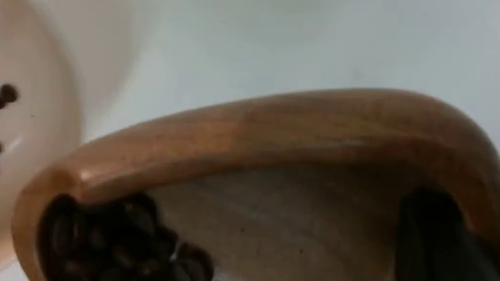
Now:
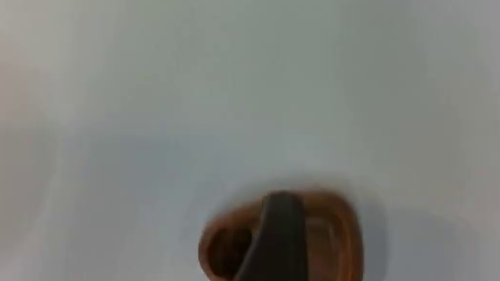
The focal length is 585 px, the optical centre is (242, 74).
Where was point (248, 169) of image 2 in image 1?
[331, 56]
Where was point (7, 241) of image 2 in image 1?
[70, 55]
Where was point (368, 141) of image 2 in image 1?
[459, 63]
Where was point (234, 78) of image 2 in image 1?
out of view
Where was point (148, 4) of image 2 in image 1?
out of view
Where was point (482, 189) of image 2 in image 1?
out of view
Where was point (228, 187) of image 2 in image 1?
[307, 68]
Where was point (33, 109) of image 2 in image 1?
out of view
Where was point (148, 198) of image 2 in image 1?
[224, 56]
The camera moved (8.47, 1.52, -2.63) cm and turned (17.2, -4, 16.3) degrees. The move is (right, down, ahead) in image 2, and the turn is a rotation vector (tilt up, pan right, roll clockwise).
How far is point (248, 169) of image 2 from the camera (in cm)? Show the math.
Same point in image 1: (331, 56)
Lens distortion: small
Without the rotation = (331, 56) rotated by (-17.2, 4, -16.3) degrees = (393, 202)
Shift in x = 393 - 248 = 145 px
Pixels from centre = 393 - 242 = 151 px
Depth = (focal length * move right - pixels from centre * move ahead) / shift = (585 * 8.47 - 151 * (-2.63)) / 145 = (4954.95 - (-397.13)) / 145 = 5352.08 / 145 = 36.9 cm
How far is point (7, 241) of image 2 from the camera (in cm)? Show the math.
Same point in image 1: (70, 55)
Lens distortion: small
Without the rotation = (70, 55) rotated by (-17.2, 4, -16.3) degrees = (133, 277)
Shift in x = 133 - 7 = 126 px
Pixels from centre = 133 - 242 = -109 px
Depth = (focal length * move right - pixels from centre * move ahead) / shift = (585 * 8.47 - (-109) * (-2.63)) / 126 = (4954.95 - 286.67) / 126 = 4668.28 / 126 = 37.0 cm
